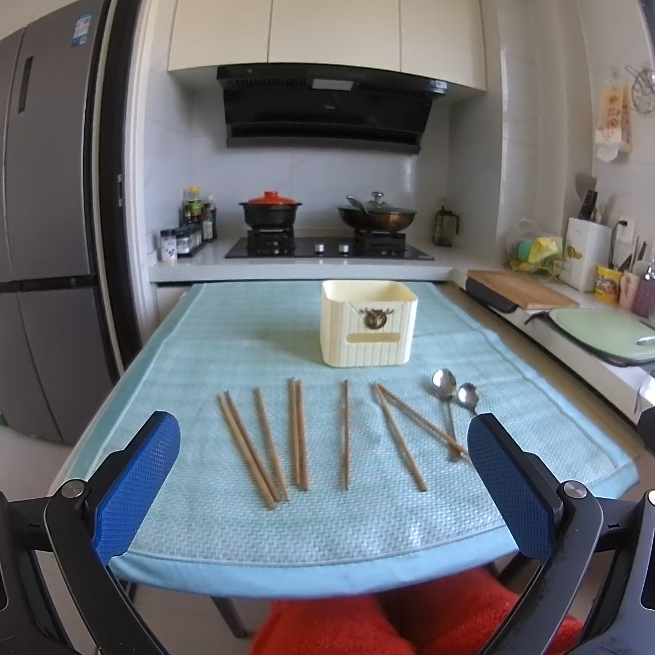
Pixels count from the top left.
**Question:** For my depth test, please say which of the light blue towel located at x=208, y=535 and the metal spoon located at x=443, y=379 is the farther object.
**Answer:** The metal spoon.

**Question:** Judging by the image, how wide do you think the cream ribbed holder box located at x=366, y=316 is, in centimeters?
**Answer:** ~16 centimeters.

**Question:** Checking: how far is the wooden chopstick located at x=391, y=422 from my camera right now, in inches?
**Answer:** ~18 inches.

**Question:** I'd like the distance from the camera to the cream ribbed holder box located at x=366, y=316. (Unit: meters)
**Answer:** ~0.57 meters.

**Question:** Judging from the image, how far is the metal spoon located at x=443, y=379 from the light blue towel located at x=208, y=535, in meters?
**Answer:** ~0.42 meters.

